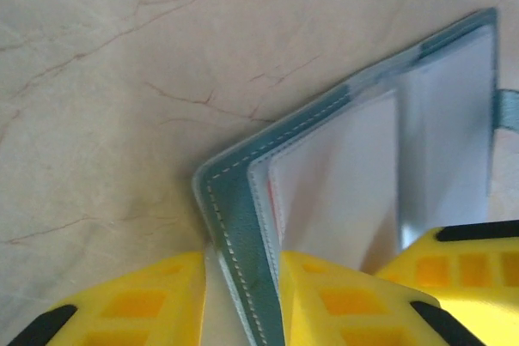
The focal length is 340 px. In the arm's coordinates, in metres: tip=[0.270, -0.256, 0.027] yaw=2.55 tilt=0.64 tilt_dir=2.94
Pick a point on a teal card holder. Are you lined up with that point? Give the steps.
Teal card holder: pixel (237, 230)
Going straight down, the gripper lands at: (232, 260)
Error right in the picture: about 0.001 m
Error up in the picture: about 0.009 m
Picture right, in the arm's axes = (cos(yaw), sin(yaw)) = (cos(2.55), sin(2.55)) = (-0.830, 0.558)
Picture up, in the arm's axes = (-sin(yaw), cos(yaw)) = (-0.558, -0.830)
Move = error right * picture right + error up * picture up = 0.001 * (-0.830, 0.558) + 0.009 * (-0.558, -0.830) = (-0.006, -0.007) m
Target = tip + move = (0.270, -0.256) + (-0.006, -0.007) = (0.264, -0.263) m
Length of the move = sqrt((-0.006)^2 + (-0.007)^2) = 0.009 m
Lined up (within 0.02 m)? 0.009 < 0.02, so yes
